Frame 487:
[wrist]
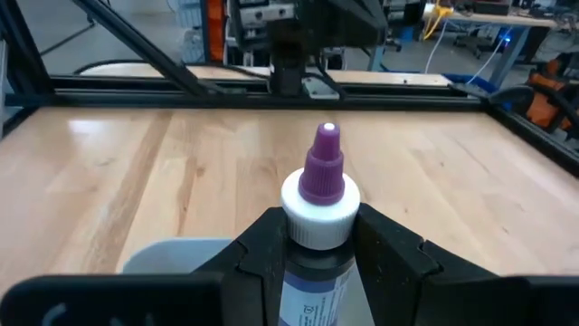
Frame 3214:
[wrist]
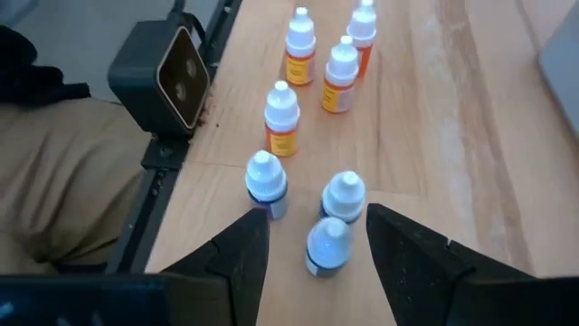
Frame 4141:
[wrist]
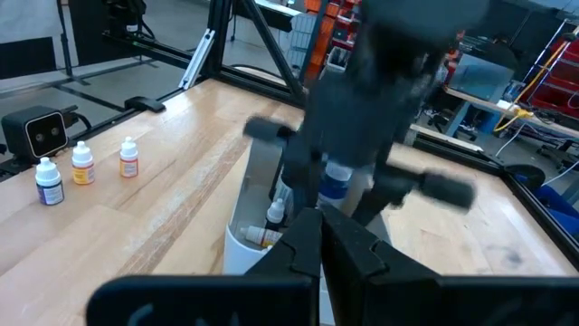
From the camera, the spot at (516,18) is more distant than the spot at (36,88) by 121.1 cm.
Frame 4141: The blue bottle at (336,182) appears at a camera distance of 30.1 cm.
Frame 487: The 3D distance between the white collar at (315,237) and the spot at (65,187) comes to 31.1 cm.
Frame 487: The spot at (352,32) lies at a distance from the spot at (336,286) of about 17.7 cm.
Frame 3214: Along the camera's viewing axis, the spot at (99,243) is 42.7 cm out.
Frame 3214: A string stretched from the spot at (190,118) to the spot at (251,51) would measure 8.0 cm.
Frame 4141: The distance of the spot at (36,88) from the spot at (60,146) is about 226.3 cm.
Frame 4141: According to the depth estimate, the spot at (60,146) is 34.0 cm from the camera.
